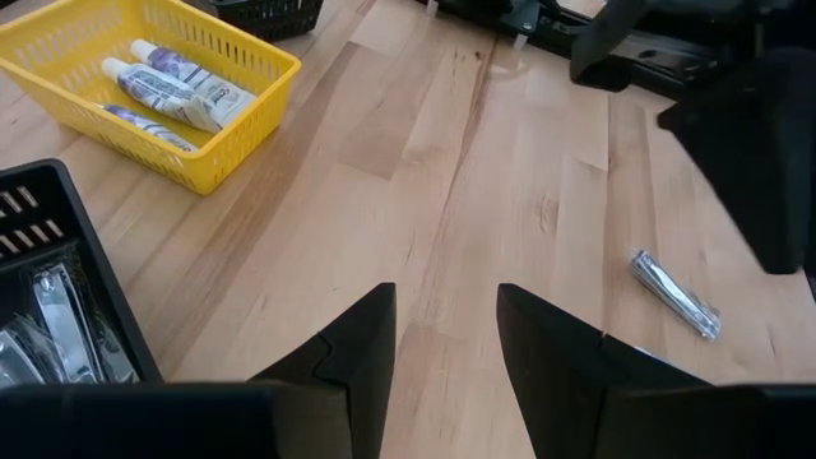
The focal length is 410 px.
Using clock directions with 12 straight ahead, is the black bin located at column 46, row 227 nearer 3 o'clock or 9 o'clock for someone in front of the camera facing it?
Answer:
3 o'clock
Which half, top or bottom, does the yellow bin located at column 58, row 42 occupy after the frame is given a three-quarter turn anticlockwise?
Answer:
top
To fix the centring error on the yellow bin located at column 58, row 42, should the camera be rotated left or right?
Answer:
left
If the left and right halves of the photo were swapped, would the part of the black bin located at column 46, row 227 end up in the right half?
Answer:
yes
